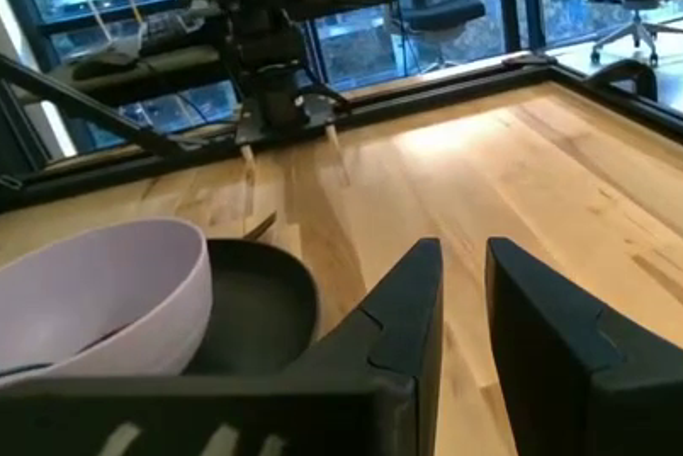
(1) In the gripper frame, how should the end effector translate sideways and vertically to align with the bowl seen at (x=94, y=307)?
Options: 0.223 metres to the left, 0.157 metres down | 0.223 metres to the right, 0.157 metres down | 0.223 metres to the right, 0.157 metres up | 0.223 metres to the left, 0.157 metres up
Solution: 0.223 metres to the left, 0.157 metres down
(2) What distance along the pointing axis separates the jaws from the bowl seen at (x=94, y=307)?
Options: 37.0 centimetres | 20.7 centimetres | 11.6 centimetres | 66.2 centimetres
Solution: 20.7 centimetres
